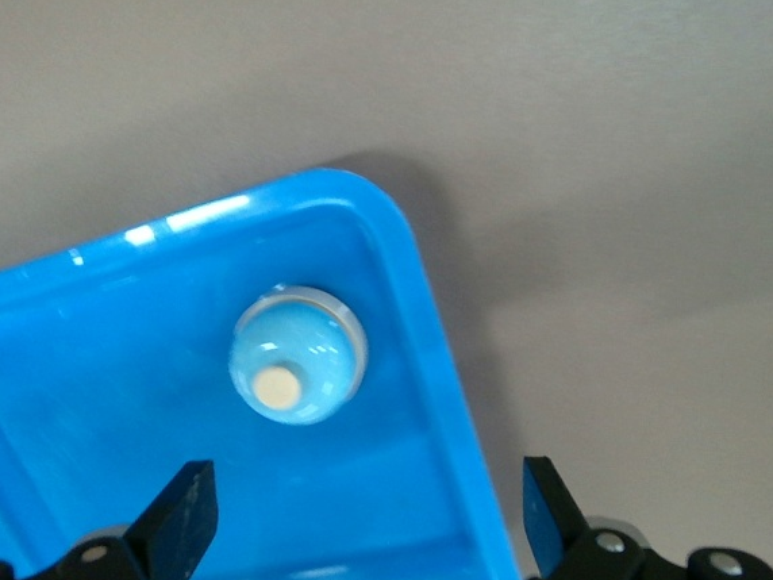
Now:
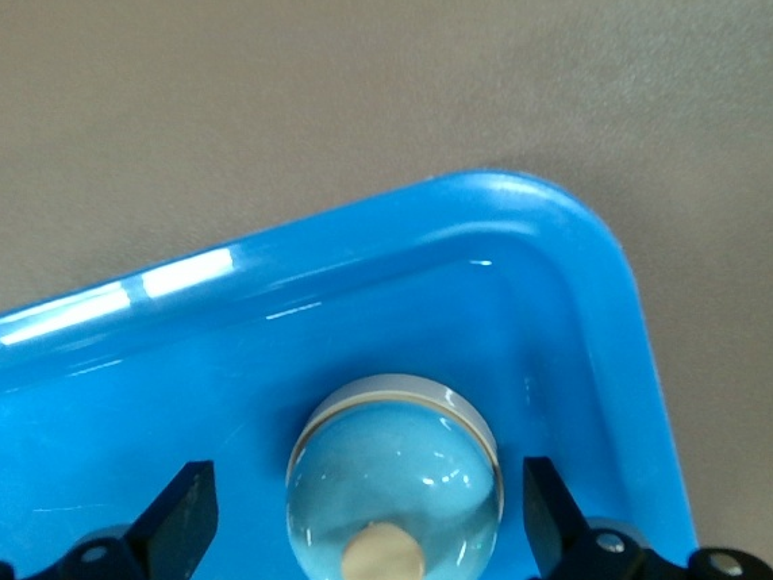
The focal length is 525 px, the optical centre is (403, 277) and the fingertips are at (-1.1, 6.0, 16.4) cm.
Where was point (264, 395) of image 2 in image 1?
[223, 299]
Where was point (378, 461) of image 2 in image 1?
[281, 334]
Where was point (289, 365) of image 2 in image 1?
[237, 280]
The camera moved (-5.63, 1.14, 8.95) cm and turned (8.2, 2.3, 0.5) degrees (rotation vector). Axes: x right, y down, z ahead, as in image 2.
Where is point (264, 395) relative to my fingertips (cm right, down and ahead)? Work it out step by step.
Match in image 1: (223, 299)
Lens distortion: small
With the camera's turn undone = (223, 299) rotated by (-8.2, -2.3, -0.5) degrees = (196, 378)
Shift in x = 196 - 264 = -68 px
Pixels from centre = 196 - 403 = -207 px
Depth = (focal length * move right - pixels from centre * move ahead) / shift = (525 * (-5.63) - (-207) * 8.95) / (-68) = (-2955.75 - (-1852.65)) / (-68) = -1103.1 / (-68) = 16.2 cm
Right of the camera = (x - centre x) * depth / focal length = (264 - 403) * 16.2 / 525 = -4.3 cm
Down from the camera = (y - centre y) * depth / focal length = (395 - 277) * 16.2 / 525 = 3.6 cm
From the fingertips = (right, down, depth) - fingertips = (-4.3, 3.6, 16.2) - (-1.1, 6.0, 16.4) = (-3.2, -2.4, -0.2) cm
Between the fingers? no
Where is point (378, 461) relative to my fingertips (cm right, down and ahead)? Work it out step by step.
Match in image 1: (281, 334)
Lens distortion: small
With the camera's turn undone = (281, 334) rotated by (-8.2, -2.3, -0.5) degrees = (256, 414)
Shift in x = 256 - 378 = -122 px
Pixels from centre = 256 - 403 = -147 px
Depth = (focal length * move right - pixels from centre * move ahead) / shift = (525 * (-5.63) - (-147) * 8.95) / (-122) = (-2955.75 - (-1315.65)) / (-122) = -1640.1 / (-122) = 13.4 cm
Right of the camera = (x - centre x) * depth / focal length = (378 - 403) * 13.4 / 525 = -0.6 cm
Down from the camera = (y - centre y) * depth / focal length = (461 - 277) * 13.4 / 525 = 4.7 cm
From the fingertips = (right, down, depth) - fingertips = (-0.6, 4.7, 13.4) - (-1.1, 6.0, 16.4) = (0.5, -1.3, -3.0) cm
Between the fingers? maybe
